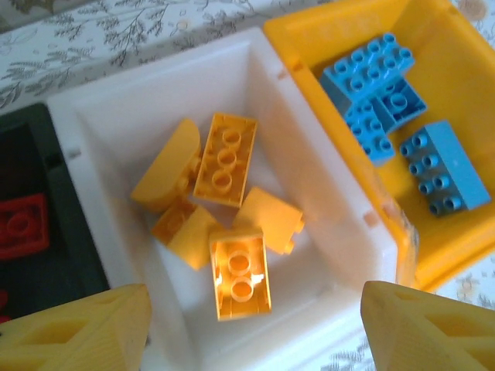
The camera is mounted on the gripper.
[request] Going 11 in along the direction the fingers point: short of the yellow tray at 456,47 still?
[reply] no
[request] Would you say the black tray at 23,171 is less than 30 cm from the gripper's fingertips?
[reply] yes
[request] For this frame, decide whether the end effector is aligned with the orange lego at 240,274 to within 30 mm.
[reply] no
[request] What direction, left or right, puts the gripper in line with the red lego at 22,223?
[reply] left
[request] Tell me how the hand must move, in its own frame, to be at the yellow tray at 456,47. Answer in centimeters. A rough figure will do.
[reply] right by 13 cm / up by 7 cm / forward by 14 cm
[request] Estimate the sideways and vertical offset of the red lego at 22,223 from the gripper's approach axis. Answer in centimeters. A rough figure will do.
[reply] left by 14 cm / down by 3 cm
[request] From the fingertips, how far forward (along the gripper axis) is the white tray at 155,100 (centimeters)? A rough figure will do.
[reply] 11 cm
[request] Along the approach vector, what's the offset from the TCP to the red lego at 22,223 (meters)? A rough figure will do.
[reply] 0.09 m
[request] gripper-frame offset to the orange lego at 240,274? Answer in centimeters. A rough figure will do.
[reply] left by 1 cm / down by 5 cm / forward by 6 cm
